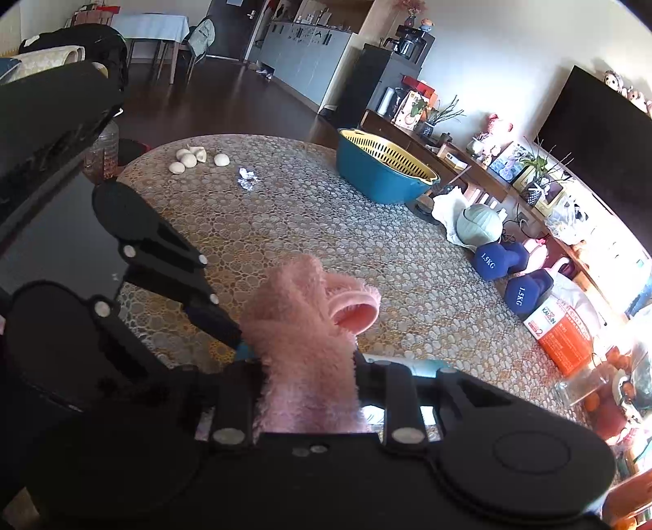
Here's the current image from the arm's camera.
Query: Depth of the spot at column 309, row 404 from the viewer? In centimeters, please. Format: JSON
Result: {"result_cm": 8.9}
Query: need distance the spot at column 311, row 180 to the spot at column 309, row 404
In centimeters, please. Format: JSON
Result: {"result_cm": 43.1}
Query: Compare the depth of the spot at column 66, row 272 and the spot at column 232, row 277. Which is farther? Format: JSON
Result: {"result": "spot at column 232, row 277"}
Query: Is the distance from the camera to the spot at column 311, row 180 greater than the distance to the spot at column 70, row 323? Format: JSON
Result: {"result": true}
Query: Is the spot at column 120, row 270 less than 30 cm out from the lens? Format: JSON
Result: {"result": true}
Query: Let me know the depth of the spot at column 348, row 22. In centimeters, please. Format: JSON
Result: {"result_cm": 239.8}
